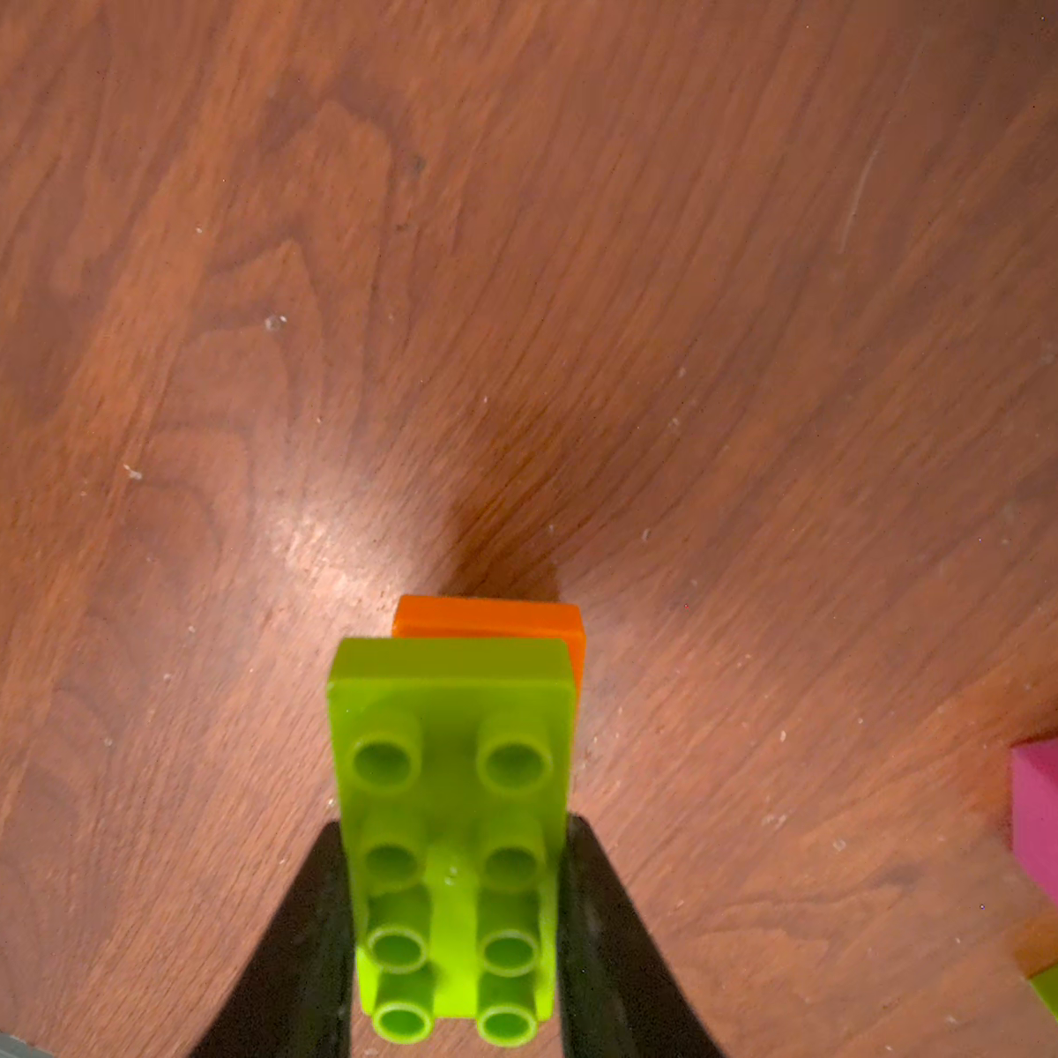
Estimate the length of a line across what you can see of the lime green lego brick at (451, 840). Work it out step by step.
Actual size ≈ 3.0 cm
Endpoints: (343, 840), (564, 841)
Size in the image = √((564 - 343)² + (841 - 840)²) = 221 px
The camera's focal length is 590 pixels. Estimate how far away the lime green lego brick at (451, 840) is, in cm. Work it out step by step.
Depth = focal length × actual size / size in the image = 590 × 3.0 / 221 = 8.0 cm
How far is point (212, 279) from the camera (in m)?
0.109
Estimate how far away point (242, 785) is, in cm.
14.8
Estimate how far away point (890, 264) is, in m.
0.102
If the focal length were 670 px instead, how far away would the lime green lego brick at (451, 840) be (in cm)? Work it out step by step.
Depth = focal length × actual size / size in the image = 670 × 3.0 / 221 = 9.1 cm
